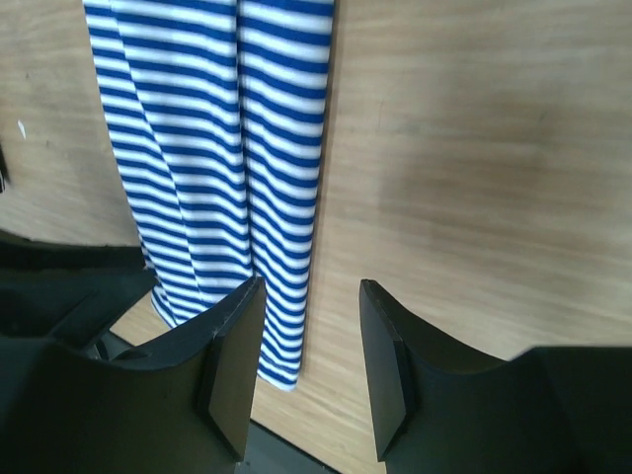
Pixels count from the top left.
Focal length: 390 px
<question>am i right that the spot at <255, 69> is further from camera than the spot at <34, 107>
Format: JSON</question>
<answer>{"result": false}</answer>
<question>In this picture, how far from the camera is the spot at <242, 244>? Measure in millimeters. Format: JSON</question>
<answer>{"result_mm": 211}</answer>
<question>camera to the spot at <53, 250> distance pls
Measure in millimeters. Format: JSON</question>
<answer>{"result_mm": 270}</answer>
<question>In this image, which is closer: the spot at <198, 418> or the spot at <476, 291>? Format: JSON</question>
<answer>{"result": "spot at <198, 418>"}</answer>
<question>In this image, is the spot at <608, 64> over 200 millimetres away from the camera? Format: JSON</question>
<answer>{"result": false}</answer>
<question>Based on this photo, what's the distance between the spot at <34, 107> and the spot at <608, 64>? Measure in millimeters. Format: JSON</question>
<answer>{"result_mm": 382}</answer>
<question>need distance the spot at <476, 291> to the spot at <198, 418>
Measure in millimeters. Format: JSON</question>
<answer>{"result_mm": 123}</answer>
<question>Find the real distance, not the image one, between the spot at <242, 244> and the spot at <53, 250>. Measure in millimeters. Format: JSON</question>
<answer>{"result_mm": 157}</answer>
